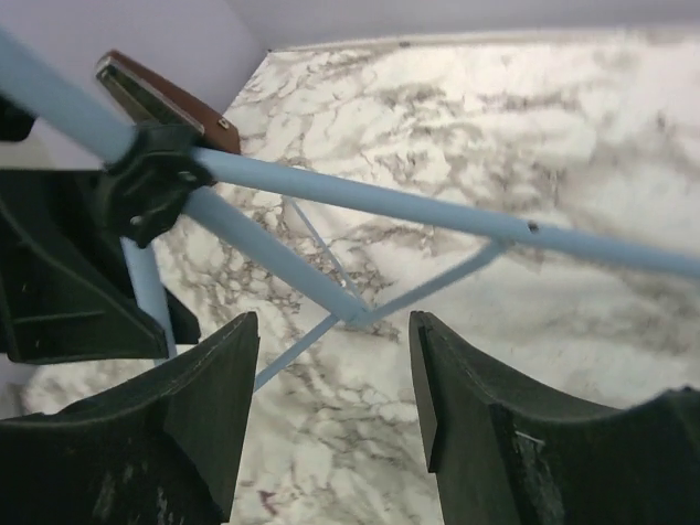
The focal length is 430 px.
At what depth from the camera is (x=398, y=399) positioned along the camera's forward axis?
13.08 inches

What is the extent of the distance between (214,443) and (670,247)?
1.000 ft

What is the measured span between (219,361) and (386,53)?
561 millimetres

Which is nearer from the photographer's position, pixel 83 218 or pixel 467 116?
pixel 83 218

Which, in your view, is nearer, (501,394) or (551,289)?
(501,394)

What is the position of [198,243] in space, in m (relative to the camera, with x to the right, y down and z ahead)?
(-0.211, -0.027, 0.602)

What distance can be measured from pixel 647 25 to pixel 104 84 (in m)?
0.60

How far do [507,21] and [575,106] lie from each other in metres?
0.15

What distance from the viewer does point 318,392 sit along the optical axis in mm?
376

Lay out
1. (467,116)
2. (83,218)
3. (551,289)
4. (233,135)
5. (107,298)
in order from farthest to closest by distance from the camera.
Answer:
(233,135) → (467,116) → (551,289) → (83,218) → (107,298)

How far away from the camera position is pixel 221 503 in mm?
104

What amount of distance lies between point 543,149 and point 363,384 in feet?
0.82

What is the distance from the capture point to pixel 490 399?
73mm

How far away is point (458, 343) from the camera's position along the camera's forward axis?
0.362ft

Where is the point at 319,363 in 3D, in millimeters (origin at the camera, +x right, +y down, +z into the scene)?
(-27, 91, 390)

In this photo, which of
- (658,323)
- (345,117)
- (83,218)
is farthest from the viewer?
(345,117)

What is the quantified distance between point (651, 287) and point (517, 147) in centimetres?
16.8

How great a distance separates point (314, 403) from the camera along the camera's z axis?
1.224 ft

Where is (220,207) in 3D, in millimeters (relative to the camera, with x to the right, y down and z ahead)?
(-66, -28, 222)

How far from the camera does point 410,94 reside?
50.3cm

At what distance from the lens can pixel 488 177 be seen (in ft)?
1.26

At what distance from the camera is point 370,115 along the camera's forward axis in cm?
52.3
